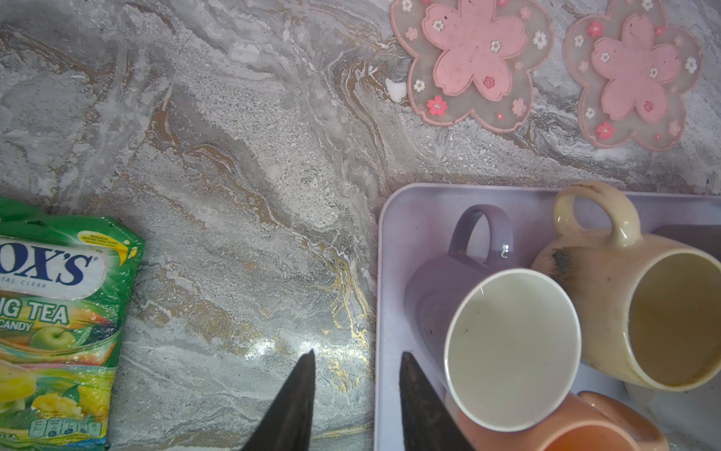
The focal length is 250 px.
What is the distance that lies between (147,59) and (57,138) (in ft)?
0.287

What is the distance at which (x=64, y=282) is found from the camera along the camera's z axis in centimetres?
17.4

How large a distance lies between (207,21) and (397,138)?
17.7 cm

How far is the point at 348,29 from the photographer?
0.217 m

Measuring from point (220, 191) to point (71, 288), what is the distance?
11.3cm

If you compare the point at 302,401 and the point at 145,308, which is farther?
the point at 145,308

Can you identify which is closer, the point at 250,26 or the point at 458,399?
the point at 458,399

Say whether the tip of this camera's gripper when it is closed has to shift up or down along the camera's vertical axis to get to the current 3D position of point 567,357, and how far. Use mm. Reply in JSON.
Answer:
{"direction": "down", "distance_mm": 26}

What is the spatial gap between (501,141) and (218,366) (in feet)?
1.021

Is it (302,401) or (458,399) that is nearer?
(302,401)

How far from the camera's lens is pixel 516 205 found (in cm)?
23.6

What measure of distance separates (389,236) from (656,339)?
205 millimetres

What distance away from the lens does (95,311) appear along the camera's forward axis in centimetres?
17.9

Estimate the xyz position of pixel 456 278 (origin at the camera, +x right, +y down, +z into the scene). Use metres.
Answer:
(0.064, 0.035, 0.165)

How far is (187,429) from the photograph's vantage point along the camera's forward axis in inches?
8.17

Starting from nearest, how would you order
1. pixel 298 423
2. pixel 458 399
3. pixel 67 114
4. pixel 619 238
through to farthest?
pixel 298 423 → pixel 458 399 → pixel 619 238 → pixel 67 114

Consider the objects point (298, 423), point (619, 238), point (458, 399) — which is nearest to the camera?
point (298, 423)

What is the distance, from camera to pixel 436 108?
0.740 feet

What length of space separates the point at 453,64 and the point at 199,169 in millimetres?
235

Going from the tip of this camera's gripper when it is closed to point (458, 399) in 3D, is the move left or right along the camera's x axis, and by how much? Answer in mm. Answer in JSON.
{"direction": "right", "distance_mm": 56}

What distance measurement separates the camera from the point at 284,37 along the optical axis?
21.1 cm

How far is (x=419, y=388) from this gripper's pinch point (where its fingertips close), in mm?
28

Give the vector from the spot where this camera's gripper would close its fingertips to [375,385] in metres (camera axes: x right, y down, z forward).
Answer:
(0.016, 0.081, 0.123)

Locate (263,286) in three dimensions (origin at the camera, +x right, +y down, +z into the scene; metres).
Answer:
(-0.080, 0.052, 0.213)

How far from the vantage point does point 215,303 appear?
0.684 feet

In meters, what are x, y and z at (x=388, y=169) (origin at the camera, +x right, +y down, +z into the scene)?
(0.027, -0.043, 0.224)

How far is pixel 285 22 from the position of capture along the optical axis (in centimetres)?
21.1
